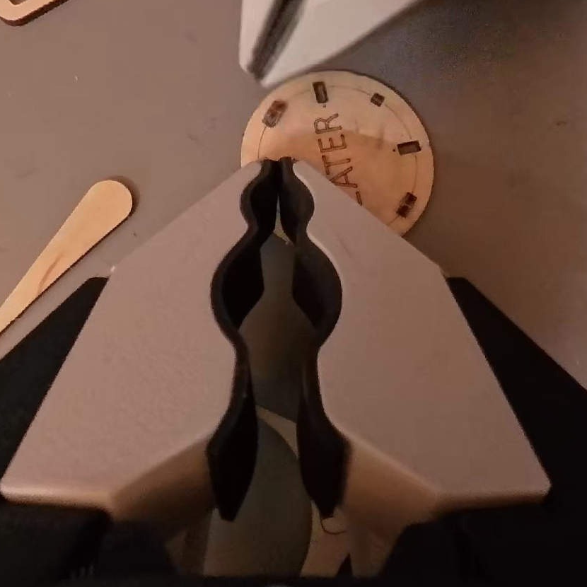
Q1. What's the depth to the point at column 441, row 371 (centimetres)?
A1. Approximately 8.2 centimetres.

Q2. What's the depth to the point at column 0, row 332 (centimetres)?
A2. Approximately 13.8 centimetres.

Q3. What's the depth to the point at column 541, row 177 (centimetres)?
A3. Approximately 16.0 centimetres.

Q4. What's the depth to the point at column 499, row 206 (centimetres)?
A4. Approximately 15.8 centimetres.

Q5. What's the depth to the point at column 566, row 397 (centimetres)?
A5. Approximately 7.9 centimetres.

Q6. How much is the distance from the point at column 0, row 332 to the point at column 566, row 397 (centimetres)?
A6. ~12.2 centimetres

